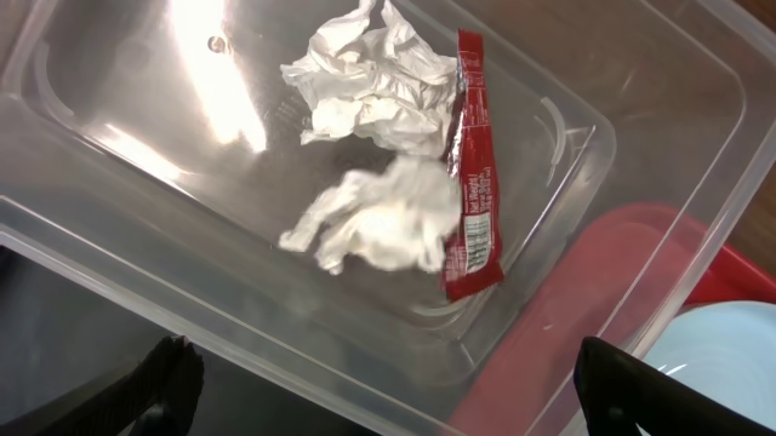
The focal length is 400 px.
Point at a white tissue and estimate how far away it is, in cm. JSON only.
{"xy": [372, 79], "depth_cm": 17.5}
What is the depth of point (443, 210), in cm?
19.5
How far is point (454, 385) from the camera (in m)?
0.245
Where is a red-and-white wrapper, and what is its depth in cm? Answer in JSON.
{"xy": [473, 273], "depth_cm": 21.9}
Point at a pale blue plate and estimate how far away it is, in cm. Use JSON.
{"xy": [712, 350], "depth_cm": 26.0}
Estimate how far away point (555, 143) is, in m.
0.231
